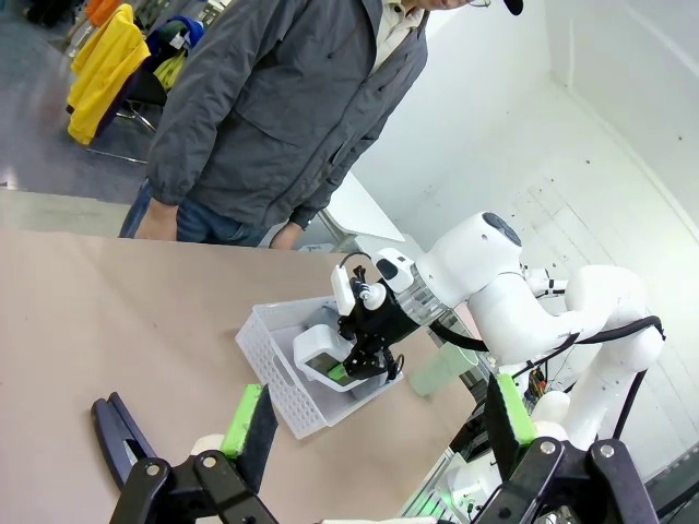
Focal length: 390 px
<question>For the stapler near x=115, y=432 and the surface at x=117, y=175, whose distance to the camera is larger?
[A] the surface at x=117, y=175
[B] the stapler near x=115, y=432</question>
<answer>A</answer>
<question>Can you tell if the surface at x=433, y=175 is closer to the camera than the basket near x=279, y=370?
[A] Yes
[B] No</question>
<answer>B</answer>
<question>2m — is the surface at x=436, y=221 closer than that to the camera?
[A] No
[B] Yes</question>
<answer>A</answer>
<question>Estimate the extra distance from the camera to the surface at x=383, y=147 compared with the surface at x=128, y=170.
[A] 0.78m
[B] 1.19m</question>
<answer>A</answer>
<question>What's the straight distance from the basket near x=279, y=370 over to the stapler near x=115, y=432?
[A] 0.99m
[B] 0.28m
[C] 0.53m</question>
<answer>B</answer>
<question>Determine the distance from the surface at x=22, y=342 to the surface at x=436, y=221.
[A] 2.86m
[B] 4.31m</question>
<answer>B</answer>
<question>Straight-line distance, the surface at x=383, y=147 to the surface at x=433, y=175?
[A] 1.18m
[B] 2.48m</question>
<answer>A</answer>
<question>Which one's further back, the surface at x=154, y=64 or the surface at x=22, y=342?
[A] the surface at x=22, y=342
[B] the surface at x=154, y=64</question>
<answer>B</answer>
